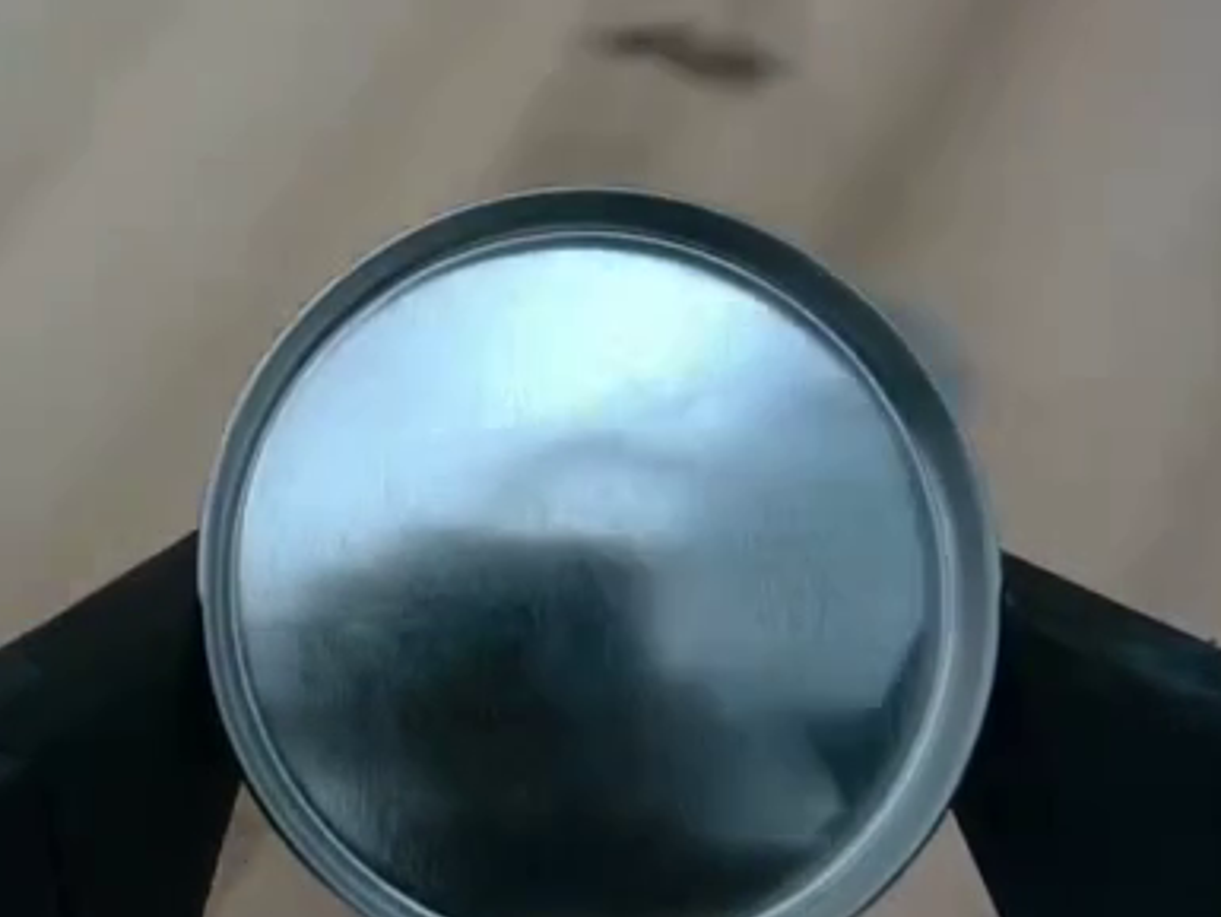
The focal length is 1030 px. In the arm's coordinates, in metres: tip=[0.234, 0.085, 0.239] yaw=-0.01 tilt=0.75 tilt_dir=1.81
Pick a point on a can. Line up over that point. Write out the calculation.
Can: at (604, 560)
Where the gripper would land: (602, 579)
Error right in the picture ≈ 0.003 m
Error up in the picture ≈ -0.003 m
Picture right, in the arm's axes = (cos(yaw), sin(yaw)) = (cos(-0.01), sin(-0.01)) = (1.000, -0.010)
Picture up, in the arm's axes = (-sin(yaw), cos(yaw)) = (0.010, 1.000)
Move = error right × picture right + error up × picture up = 0.003 × (1.000, -0.010) + (-0.003) × (0.010, 1.000) = (0.003, -0.003) m
Goal = tip + move = (0.234, 0.085) + (0.003, -0.003) = (0.237, 0.082) m
Length of the move = √(0.003² + (-0.003)²) = 0.004 m
Already lined up (within 0.02 m)? 0.004 < 0.02, so yes
